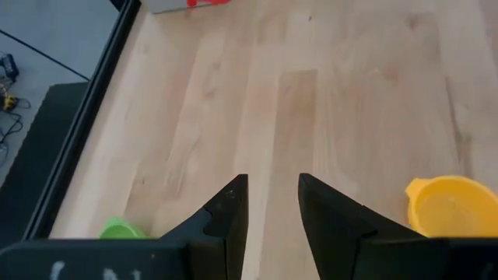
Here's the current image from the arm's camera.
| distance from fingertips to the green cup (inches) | 9.9 |
